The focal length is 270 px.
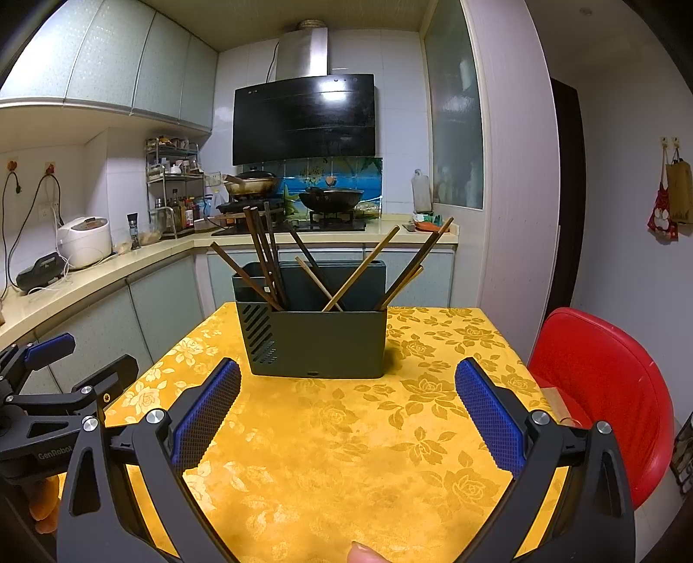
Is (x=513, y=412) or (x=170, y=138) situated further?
(x=170, y=138)

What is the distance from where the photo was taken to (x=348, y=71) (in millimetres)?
1243

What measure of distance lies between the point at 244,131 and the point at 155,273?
38.40 inches

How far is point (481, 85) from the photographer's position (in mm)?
587

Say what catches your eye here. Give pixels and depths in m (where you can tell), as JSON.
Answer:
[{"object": "red plastic chair", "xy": [602, 390]}, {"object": "yellow flowered cloth", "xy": [347, 433], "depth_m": 0.284}, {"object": "dark green utensil holder", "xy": [314, 338], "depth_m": 0.361}]

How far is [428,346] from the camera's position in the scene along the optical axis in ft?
1.518

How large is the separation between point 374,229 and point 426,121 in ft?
2.765

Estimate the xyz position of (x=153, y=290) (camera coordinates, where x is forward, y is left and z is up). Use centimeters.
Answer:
(85.1, 75.2, -1.2)

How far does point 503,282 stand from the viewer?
788 millimetres

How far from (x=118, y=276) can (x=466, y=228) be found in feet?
4.122

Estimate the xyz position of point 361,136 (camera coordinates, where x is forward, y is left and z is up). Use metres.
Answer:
(1.282, -0.086, 0.817)

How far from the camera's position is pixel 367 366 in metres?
0.377

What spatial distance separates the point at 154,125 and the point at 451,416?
5.470ft

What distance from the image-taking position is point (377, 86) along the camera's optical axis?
1.270 m

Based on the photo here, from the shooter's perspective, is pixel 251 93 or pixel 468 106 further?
pixel 251 93

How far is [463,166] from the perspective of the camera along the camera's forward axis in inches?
36.10

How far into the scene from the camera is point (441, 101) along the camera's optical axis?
1.069 meters

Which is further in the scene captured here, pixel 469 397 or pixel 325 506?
pixel 325 506
